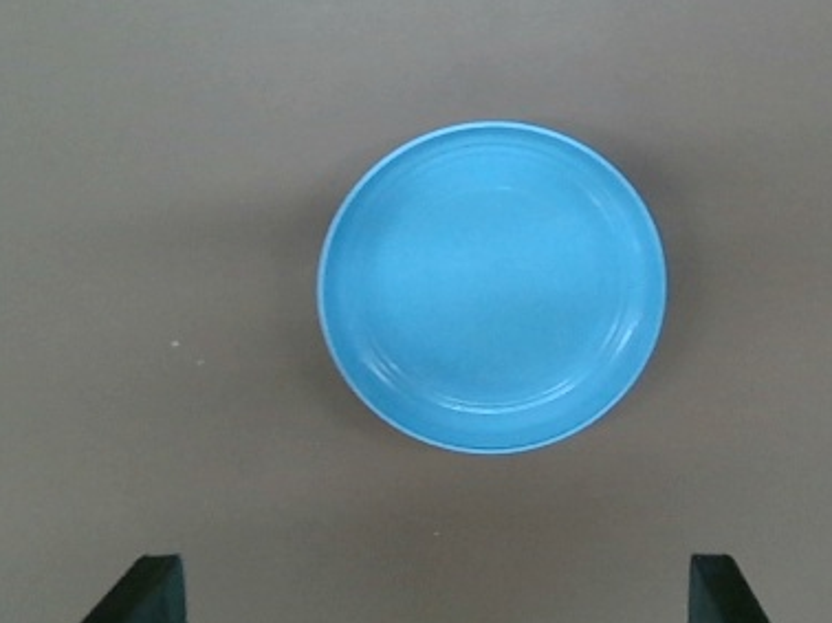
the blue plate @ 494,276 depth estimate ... 50.2 centimetres
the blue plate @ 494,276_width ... 19.6 centimetres
